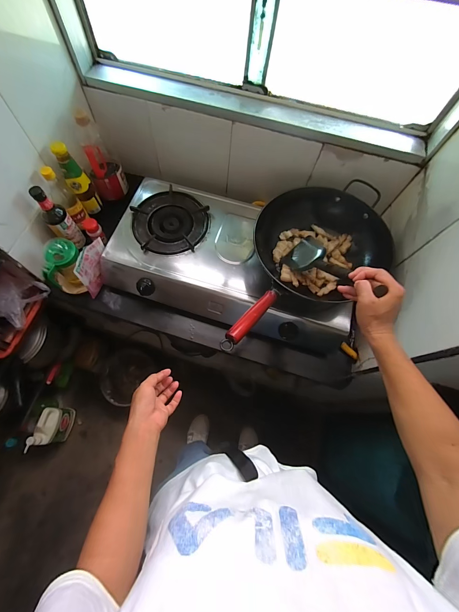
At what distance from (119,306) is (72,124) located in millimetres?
552

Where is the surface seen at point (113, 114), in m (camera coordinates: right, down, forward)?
(-0.337, -0.555, 0.753)

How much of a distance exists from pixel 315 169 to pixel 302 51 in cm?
25.7

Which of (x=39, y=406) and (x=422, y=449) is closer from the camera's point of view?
(x=422, y=449)

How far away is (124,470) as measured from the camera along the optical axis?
39.8cm

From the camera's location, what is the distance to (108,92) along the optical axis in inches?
27.91

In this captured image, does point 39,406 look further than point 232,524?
Yes

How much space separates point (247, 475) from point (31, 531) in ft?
4.32

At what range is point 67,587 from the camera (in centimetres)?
27.9

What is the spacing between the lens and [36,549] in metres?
1.15

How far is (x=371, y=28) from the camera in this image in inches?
22.21

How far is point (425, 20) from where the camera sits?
21.00 inches

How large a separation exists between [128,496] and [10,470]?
1.18 meters

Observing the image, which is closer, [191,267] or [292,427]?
[191,267]

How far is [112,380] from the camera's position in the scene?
3.834 feet

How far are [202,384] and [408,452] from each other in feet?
3.30

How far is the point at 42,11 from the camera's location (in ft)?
1.78

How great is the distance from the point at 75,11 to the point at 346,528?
106.8 centimetres

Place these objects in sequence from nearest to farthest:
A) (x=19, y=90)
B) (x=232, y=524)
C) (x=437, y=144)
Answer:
(x=232, y=524)
(x=19, y=90)
(x=437, y=144)

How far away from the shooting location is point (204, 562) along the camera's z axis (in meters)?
0.23

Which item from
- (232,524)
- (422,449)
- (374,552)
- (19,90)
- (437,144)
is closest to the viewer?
(374,552)

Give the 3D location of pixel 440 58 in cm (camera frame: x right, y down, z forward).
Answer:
(42.7, -50.5, 56.0)

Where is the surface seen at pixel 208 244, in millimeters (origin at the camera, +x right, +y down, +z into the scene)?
(-62, -177, 771)
